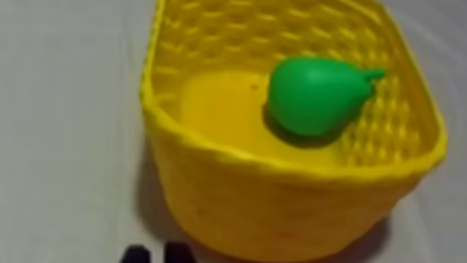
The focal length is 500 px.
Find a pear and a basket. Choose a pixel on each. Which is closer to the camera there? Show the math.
Pear: pixel (320, 89), depth: about 35.6 cm
Basket: pixel (272, 199), depth: about 24.7 cm
Compare the depths: 24.7 < 35.6
Closer to the camera: basket
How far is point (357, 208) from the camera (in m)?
0.25
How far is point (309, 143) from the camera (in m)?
0.39
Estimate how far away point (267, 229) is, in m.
0.27
